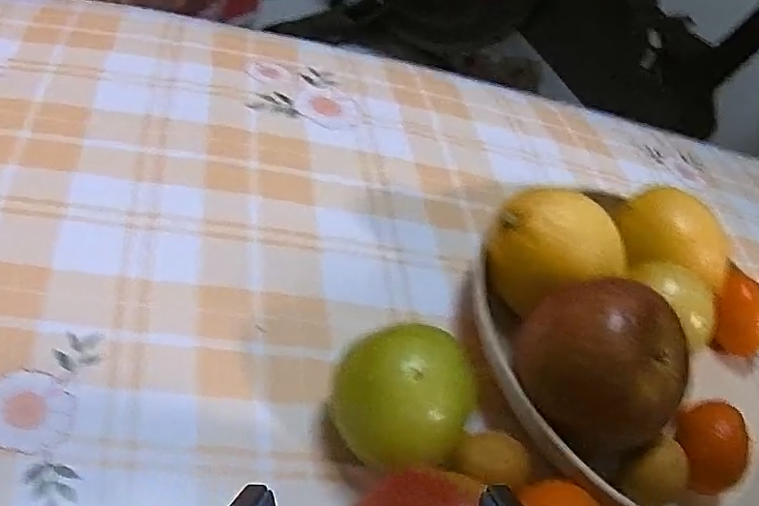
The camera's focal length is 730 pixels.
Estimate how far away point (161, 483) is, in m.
0.206
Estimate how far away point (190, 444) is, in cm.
21.7
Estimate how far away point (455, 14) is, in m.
1.290
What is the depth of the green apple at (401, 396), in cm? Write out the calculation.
Real size ≈ 4.7 cm
Edge pixels: (327, 404), (477, 389)
Size in the image = sqrt((477 - 327)^2 + (404 - 389)^2) = 151 px
Distance = focal length * real size / size in the image = 730 * 4.7 / 151 = 22.7 cm
